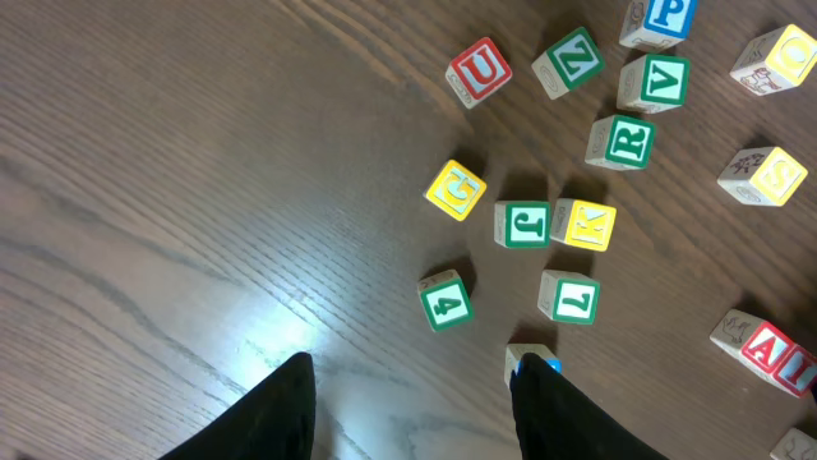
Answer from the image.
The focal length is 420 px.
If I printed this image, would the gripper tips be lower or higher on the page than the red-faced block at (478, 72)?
In the image, the gripper tips appear lower than the red-faced block at (478, 72).
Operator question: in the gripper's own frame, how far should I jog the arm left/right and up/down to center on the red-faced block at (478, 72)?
It's 42 mm to the right and 47 mm up in the gripper's frame.
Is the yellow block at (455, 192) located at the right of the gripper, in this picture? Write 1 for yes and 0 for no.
1
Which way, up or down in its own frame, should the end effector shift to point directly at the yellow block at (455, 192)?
To aim directly at the yellow block at (455, 192), the end effector must shift, in its own frame, down.
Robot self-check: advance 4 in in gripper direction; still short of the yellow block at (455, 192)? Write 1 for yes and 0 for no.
1
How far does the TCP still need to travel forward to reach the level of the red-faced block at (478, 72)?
Still 207 mm.
